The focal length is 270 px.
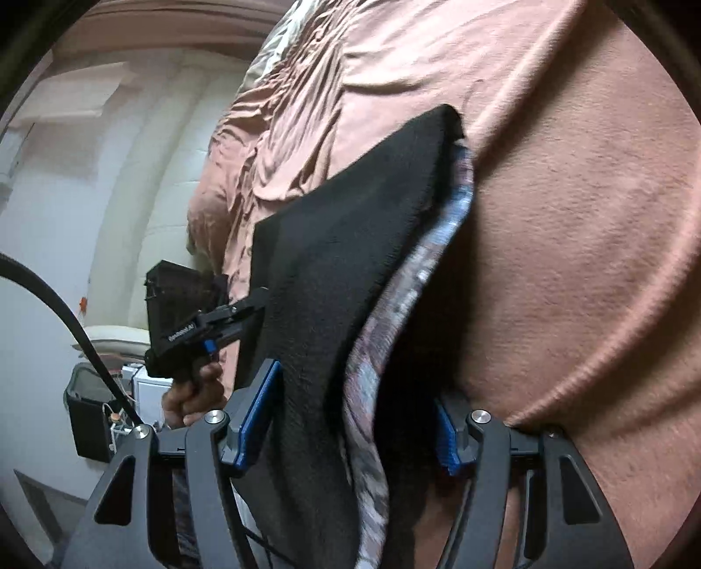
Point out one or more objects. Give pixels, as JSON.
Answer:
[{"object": "dark cable", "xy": [65, 315]}, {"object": "black bin", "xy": [91, 420]}]

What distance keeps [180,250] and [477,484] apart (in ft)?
3.321

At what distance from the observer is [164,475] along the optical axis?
6.2 cm

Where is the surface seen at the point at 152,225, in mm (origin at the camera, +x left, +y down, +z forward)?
(719, -279, 795)

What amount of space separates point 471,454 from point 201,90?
1459mm

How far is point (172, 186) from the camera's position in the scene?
82.2 cm

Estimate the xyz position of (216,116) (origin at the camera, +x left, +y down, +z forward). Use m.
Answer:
(0.566, -0.780, 0.879)

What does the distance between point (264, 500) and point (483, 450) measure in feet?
0.375

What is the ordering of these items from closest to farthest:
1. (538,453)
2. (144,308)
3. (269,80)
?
(538,453) < (269,80) < (144,308)

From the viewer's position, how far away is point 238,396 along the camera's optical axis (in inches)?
3.68

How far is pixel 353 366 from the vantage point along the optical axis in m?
0.087

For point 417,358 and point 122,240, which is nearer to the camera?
point 417,358

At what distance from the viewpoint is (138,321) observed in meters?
0.783

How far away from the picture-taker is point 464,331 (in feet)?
0.338

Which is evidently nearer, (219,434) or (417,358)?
(219,434)

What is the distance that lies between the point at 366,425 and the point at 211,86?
56.98 inches

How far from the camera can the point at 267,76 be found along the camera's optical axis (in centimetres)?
55.9

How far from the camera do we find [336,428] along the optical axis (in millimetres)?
91
